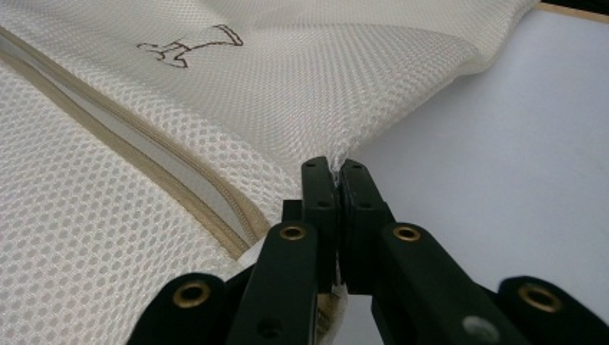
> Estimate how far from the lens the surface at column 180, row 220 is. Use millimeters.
About 128 millimeters.
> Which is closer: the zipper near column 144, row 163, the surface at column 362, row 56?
The zipper near column 144, row 163 is the nearer one.
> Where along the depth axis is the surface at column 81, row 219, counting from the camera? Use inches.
5.3 inches, roughly.
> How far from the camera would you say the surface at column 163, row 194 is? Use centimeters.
Estimated at 13.9 centimeters.
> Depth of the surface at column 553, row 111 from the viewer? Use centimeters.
Around 22.2 centimeters.
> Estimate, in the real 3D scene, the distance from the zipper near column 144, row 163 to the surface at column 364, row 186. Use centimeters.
I get 11.4 centimeters.
